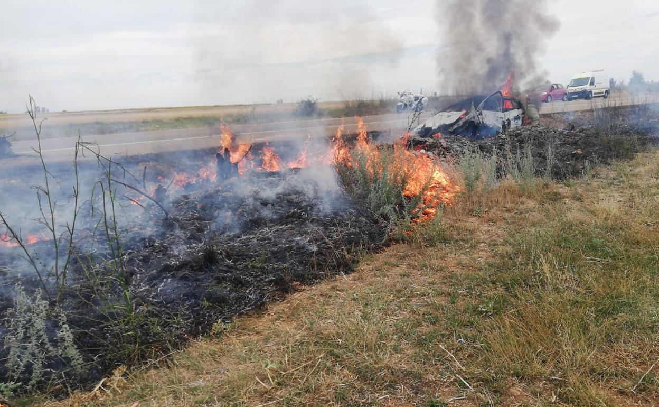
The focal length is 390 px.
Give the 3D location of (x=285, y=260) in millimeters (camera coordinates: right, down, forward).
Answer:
(-520, 678, 4637)

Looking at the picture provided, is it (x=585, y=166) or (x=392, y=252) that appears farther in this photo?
(x=585, y=166)

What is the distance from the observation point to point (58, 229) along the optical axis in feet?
17.4

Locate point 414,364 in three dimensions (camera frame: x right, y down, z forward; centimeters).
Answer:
(62, 118, 285)

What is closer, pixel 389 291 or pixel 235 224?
pixel 389 291

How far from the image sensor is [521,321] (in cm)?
320

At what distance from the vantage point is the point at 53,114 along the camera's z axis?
28.1 m

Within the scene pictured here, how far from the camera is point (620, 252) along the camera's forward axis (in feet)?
14.2

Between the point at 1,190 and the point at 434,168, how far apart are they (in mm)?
7799

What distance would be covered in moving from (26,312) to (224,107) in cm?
3509

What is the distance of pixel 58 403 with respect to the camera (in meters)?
2.72

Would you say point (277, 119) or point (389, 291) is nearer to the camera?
point (389, 291)

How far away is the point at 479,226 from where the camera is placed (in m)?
5.67

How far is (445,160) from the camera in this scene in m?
8.59

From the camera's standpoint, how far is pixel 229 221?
5.58 m

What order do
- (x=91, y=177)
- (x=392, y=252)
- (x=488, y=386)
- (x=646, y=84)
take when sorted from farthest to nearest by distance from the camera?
1. (x=646, y=84)
2. (x=91, y=177)
3. (x=392, y=252)
4. (x=488, y=386)

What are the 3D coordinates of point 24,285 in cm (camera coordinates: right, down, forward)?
(-305, 82, 388)

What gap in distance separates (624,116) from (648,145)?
447 centimetres

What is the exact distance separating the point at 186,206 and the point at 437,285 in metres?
3.91

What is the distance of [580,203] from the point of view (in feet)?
20.7

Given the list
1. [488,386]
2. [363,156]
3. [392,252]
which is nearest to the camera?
[488,386]

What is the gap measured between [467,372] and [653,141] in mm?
12447

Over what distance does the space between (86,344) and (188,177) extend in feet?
16.5
